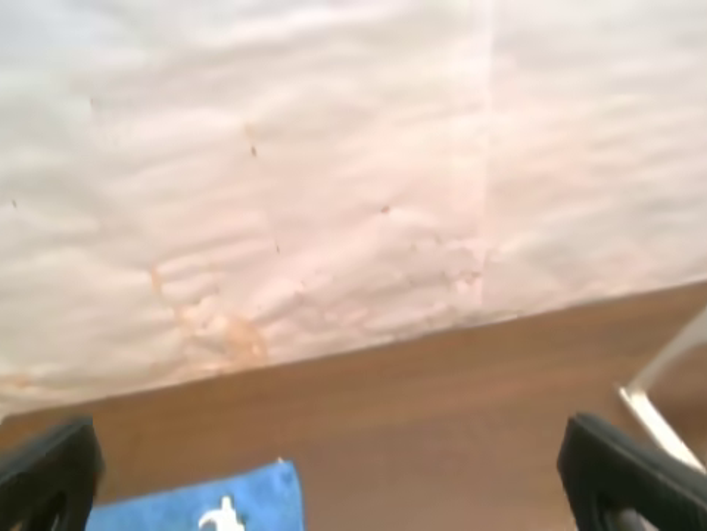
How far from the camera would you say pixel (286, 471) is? Its depth is about 63.6 cm.
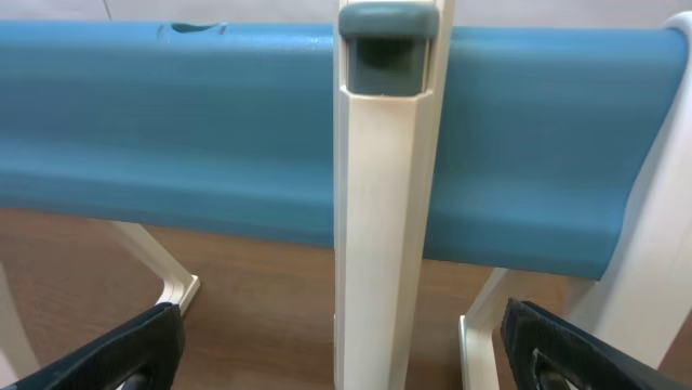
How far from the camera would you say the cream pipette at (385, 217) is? Its depth is about 9.4 cm.
